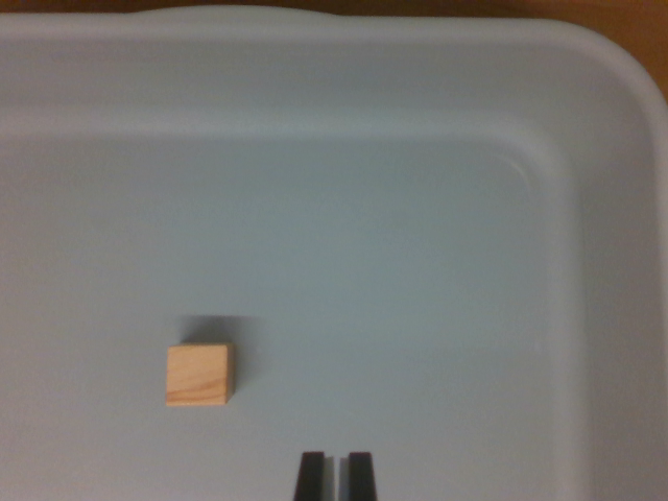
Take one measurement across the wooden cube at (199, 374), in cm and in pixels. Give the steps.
Actual span ~ 4.5 cm
Opposite edges: (199, 343), (199, 405)
Span in pixels = 405 - 343 = 62 px
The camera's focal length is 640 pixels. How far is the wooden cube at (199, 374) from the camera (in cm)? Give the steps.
Depth = focal length * actual span / span in pixels = 640 * 4.5 / 62 = 46.5 cm
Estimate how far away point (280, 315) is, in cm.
52.3
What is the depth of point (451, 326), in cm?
52.8
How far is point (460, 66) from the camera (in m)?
0.48
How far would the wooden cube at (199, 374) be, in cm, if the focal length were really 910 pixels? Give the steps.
Depth = focal length * actual span / span in pixels = 910 * 4.5 / 62 = 66.0 cm
